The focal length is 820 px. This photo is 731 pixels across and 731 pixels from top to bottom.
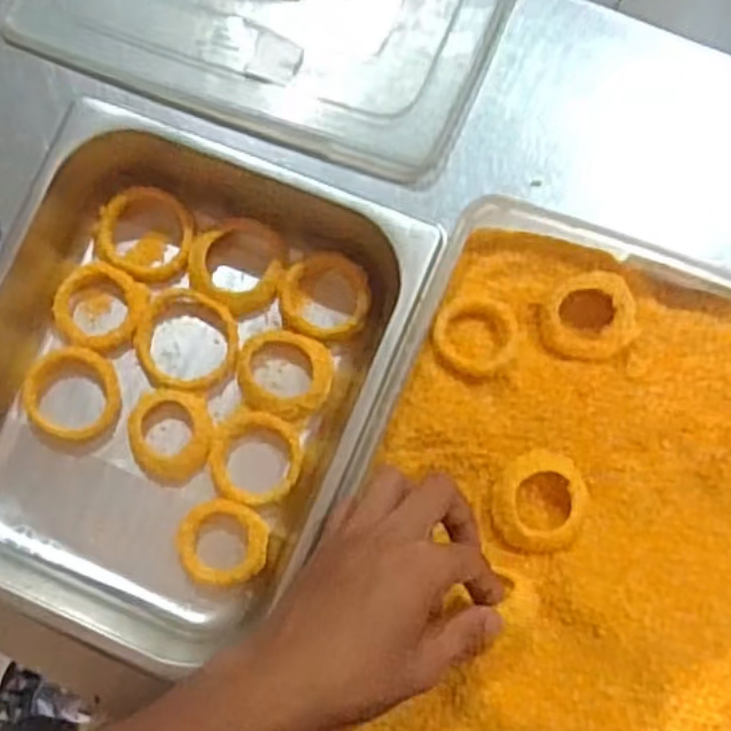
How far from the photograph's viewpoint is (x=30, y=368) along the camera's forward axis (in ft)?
1.803

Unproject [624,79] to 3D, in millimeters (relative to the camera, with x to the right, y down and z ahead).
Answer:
(176, -199, 617)

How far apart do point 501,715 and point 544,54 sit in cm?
44.8

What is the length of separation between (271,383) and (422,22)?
0.938 feet

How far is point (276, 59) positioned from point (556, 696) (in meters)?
0.469

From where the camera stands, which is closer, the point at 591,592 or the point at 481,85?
the point at 591,592

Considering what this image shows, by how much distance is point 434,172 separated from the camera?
59.7 cm

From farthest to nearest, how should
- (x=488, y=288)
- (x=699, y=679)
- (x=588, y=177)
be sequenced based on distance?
(x=588, y=177) → (x=488, y=288) → (x=699, y=679)

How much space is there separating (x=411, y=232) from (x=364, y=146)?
11.2 centimetres

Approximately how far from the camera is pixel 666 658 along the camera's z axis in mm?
487

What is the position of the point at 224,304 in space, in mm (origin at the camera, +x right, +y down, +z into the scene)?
(-102, -42, 566)

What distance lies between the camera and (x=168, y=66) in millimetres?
601

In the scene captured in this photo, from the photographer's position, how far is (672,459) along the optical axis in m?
0.546

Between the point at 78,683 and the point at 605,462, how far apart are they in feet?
1.219

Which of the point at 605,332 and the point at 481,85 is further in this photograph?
the point at 481,85

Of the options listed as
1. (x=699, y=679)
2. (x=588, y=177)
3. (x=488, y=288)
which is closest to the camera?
(x=699, y=679)

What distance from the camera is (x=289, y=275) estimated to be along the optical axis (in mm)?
565

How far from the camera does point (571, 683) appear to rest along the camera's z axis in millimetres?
487

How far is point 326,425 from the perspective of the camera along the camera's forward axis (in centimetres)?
56.0

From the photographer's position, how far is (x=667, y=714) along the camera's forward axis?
473mm

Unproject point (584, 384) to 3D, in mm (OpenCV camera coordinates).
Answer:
(131, 14, 530)

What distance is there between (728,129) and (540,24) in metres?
0.150

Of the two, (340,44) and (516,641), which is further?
(340,44)
